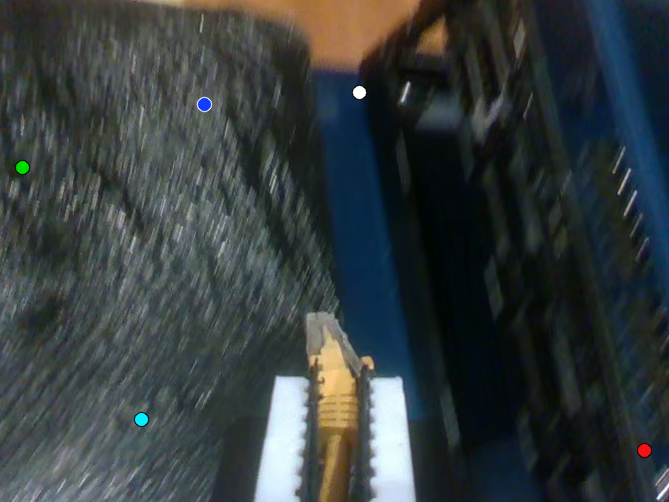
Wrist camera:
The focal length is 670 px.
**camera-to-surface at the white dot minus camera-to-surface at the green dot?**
Depth difference is 164 mm.

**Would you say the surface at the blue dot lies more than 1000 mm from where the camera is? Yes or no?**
no

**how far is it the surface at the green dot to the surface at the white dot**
288 mm or so.

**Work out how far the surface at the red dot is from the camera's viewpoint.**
The depth is 401 mm.

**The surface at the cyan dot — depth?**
Approximately 438 mm.

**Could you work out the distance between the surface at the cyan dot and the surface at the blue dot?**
About 225 mm apart.

